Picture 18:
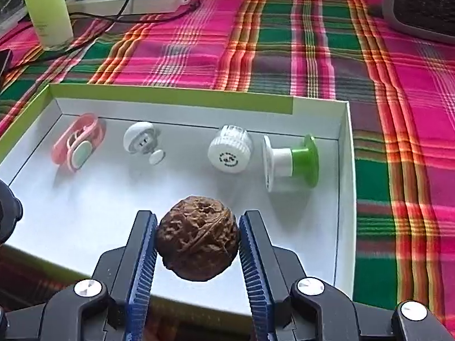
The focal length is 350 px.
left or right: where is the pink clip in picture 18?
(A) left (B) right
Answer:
A
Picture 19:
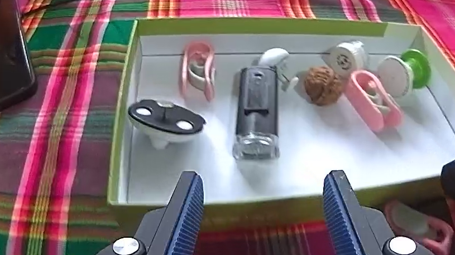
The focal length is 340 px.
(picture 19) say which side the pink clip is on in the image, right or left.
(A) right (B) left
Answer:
A
